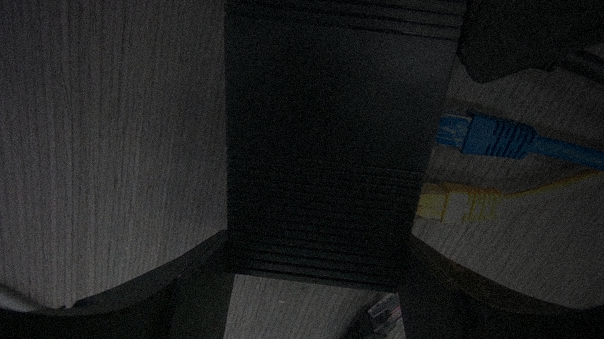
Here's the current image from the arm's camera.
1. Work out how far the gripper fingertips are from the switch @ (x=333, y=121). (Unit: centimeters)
The switch @ (x=333, y=121) is 6.0 centimetres away.
